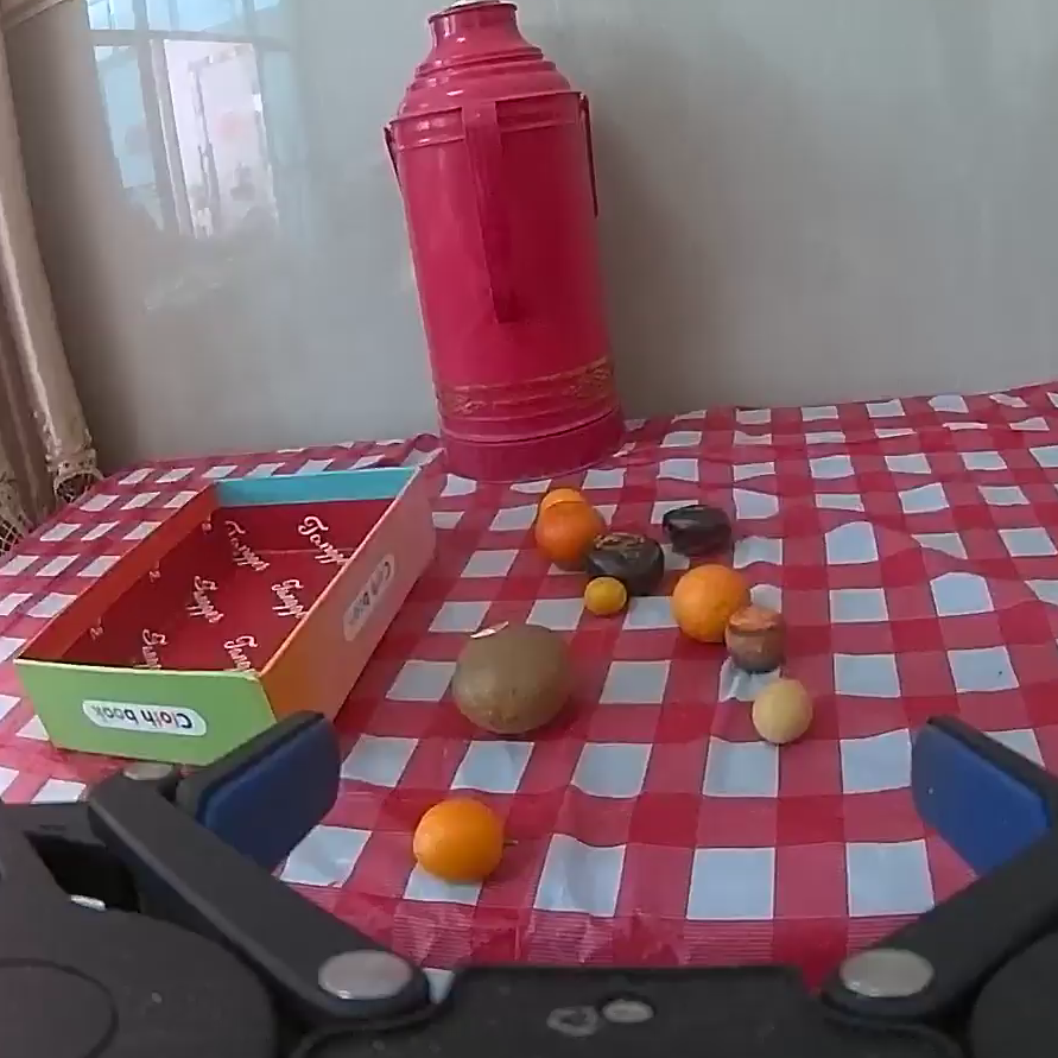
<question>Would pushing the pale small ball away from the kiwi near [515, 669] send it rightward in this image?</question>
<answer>Yes</answer>
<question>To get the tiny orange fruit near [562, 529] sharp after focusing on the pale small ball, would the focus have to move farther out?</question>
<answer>Yes</answer>
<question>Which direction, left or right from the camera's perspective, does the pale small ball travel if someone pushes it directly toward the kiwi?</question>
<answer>Left</answer>
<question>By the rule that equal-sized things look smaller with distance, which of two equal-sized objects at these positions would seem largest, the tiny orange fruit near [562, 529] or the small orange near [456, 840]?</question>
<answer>The small orange</answer>
